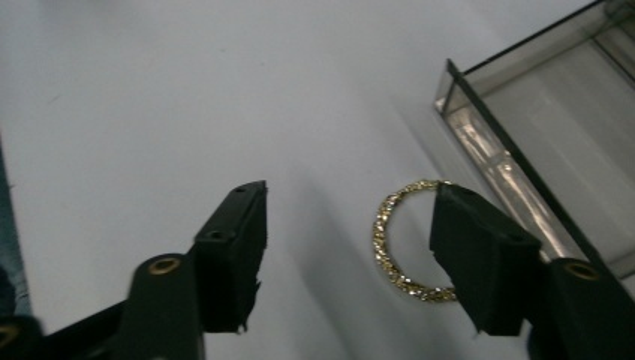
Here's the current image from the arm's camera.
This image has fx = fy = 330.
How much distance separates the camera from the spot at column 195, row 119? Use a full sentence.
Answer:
Relative to the camera, the spot at column 195, row 119 sits at a depth of 14.6 cm.
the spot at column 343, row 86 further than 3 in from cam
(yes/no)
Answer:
yes
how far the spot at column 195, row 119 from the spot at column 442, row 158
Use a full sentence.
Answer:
The direct distance between the spot at column 195, row 119 and the spot at column 442, row 158 works out to 10.7 cm.
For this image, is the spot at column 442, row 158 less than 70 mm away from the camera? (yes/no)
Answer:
no
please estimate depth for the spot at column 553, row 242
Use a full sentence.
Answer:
Seen from the camera, the spot at column 553, row 242 lies at a depth of 11.0 cm.
